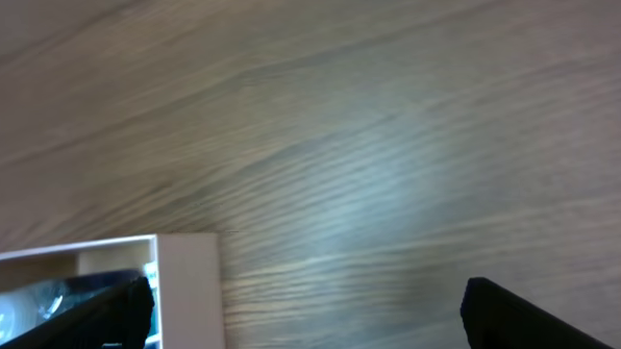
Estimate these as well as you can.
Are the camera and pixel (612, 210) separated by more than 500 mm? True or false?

false

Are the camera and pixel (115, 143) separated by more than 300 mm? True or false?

true

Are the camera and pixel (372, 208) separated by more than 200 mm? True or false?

true

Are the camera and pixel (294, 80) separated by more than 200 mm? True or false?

true

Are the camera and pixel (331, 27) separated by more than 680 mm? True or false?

false

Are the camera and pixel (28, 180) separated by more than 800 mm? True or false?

false

